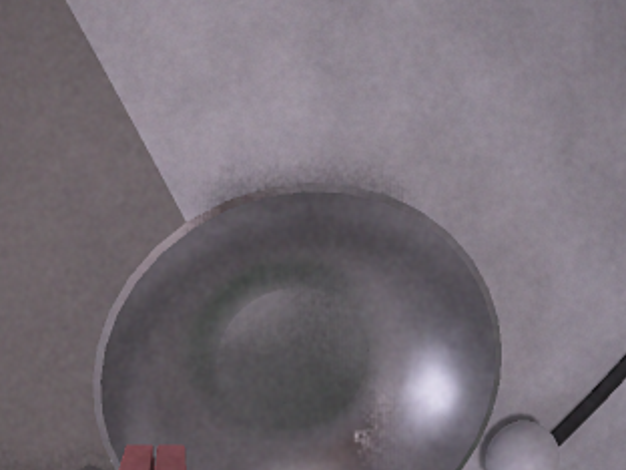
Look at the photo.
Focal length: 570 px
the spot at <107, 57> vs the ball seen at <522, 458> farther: The ball seen at <522, 458>.
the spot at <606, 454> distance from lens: 30.3cm.
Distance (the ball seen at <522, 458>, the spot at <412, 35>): 19.7cm.
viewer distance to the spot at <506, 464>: 25.0cm.
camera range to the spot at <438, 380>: 24.5cm.
